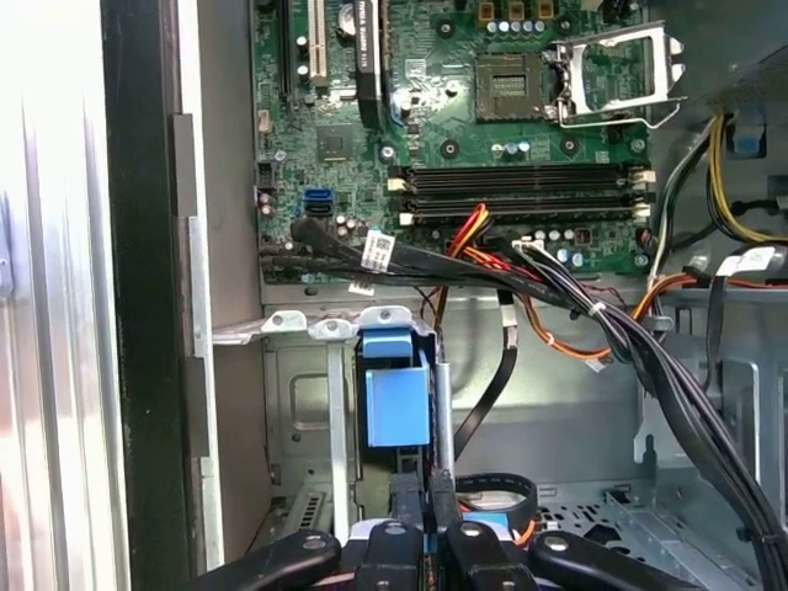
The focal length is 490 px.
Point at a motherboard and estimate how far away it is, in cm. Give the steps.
Pixel: (409, 111)
Edge pixels: (257, 136), (647, 136)
Size in the image = 647 - 257 = 390 px
Physical size: about 24.2 cm
Distance = focal length * physical size / size in the image = 490 * 24.2 / 390 = 30.4 cm
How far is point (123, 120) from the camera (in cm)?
14.5
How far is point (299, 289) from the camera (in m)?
0.313
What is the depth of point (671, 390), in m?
0.213
